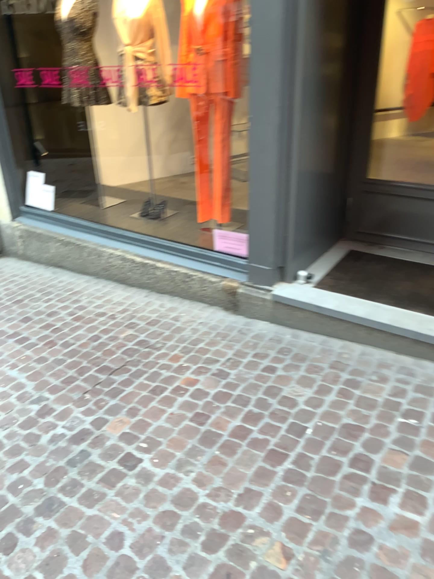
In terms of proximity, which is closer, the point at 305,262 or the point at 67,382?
the point at 67,382

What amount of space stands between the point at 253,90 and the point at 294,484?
6.38ft

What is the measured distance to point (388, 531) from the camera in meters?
1.67

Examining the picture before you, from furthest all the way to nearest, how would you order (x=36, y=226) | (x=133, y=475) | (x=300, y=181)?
1. (x=36, y=226)
2. (x=300, y=181)
3. (x=133, y=475)

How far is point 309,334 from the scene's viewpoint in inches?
112

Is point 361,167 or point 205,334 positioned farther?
point 361,167

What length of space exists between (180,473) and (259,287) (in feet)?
4.36

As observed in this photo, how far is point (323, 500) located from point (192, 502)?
19.8 inches

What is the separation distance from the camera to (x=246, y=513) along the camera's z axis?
1.80 metres

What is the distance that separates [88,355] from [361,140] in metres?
2.36

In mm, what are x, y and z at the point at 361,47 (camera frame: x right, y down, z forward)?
(950, -1537, 3121)

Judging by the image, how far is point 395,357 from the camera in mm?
2582

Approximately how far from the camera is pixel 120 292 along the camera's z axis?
12.2 feet

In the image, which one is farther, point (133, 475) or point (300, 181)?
point (300, 181)

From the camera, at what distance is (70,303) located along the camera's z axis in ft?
11.8

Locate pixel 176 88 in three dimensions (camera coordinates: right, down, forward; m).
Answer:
(-0.25, -1.25, 3.06)

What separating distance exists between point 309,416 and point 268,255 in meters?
1.07

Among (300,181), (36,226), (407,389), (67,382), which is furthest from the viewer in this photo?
(36,226)

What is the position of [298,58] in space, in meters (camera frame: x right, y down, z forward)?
(0.44, -1.21, 2.57)

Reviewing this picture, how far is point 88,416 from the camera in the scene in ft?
7.87

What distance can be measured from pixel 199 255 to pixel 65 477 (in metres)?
1.75

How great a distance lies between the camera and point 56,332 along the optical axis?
10.5ft

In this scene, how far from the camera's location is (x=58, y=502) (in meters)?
1.92
